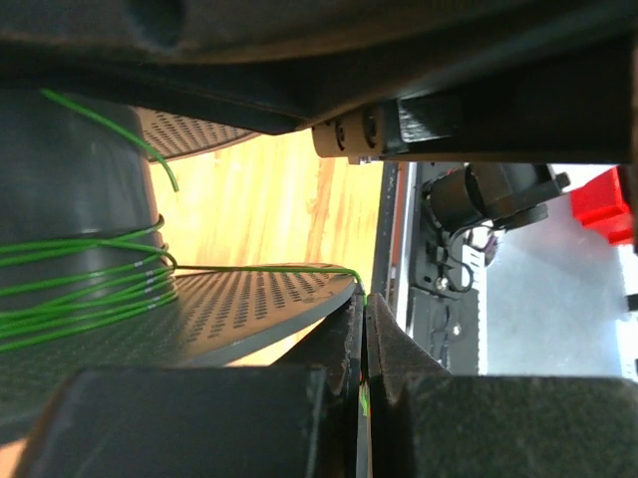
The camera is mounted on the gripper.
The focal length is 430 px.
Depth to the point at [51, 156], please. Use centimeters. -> 11.5
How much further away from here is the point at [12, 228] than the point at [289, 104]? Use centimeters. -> 2.8
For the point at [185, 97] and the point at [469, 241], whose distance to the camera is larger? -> point at [469, 241]
